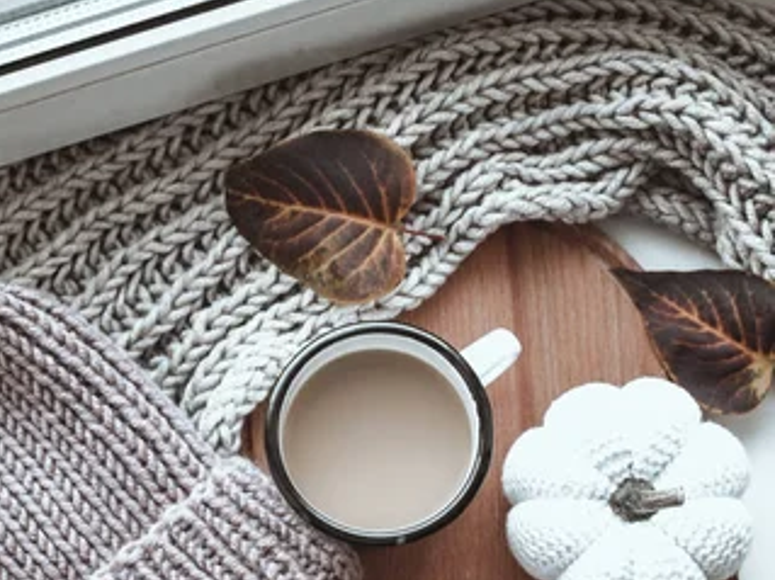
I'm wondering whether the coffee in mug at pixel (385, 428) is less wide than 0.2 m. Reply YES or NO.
YES
